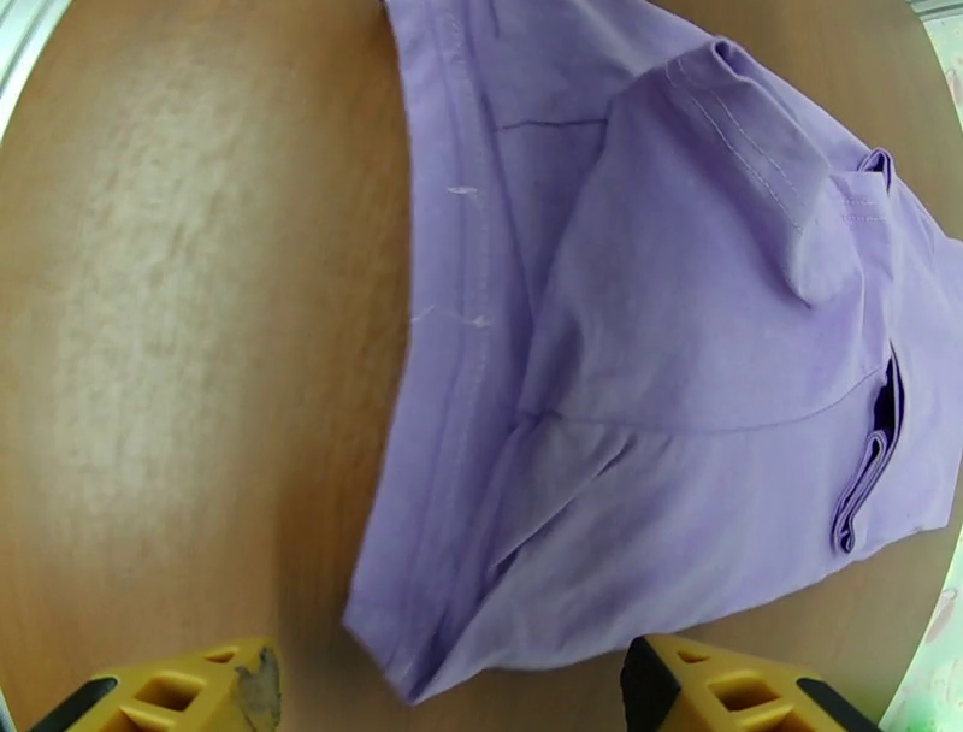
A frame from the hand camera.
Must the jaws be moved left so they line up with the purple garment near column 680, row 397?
No.
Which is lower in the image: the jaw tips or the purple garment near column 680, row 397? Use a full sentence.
In the image, the jaw tips appear lower than the purple garment near column 680, row 397.
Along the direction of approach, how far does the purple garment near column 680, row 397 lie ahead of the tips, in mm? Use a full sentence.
The forward distance from the fingertips along the tool axis to the purple garment near column 680, row 397 is 68mm.
